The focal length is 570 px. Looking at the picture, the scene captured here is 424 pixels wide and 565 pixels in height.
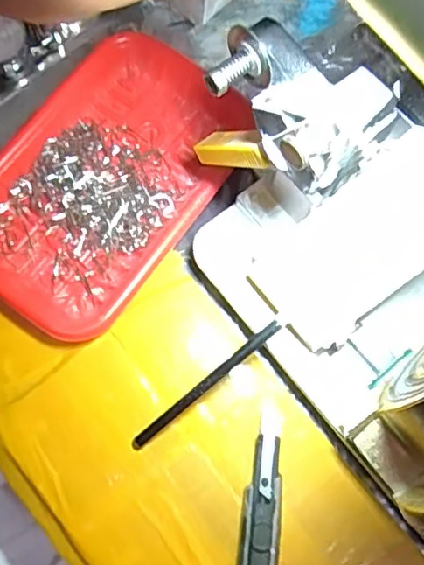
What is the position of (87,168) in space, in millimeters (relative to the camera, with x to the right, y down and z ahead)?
(-71, -66, 324)

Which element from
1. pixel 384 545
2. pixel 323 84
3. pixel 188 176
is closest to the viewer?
pixel 323 84

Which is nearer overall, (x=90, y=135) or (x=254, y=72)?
(x=254, y=72)

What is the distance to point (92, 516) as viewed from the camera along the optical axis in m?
0.28

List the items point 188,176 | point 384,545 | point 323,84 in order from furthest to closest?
point 188,176 → point 384,545 → point 323,84

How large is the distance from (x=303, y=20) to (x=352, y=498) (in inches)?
11.33

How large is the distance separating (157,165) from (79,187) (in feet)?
0.15

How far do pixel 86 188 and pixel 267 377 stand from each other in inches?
5.63

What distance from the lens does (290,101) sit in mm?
195

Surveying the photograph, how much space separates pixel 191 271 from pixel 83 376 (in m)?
0.08

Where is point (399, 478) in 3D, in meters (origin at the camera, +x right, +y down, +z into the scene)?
(0.051, 0.053, 0.161)

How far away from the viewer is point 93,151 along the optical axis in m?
0.33

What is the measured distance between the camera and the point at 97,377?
289 millimetres

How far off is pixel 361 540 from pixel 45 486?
152mm

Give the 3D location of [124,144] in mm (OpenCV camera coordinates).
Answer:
(-52, -82, 332)

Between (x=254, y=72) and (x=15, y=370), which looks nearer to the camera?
(x=254, y=72)

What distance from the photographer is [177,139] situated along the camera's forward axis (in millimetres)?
339

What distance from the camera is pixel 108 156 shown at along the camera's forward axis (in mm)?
328

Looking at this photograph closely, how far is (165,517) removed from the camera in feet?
0.92

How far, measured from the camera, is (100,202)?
315mm

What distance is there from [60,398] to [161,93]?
0.19 metres

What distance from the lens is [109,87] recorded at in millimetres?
342

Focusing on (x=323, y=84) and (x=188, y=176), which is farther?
(x=188, y=176)
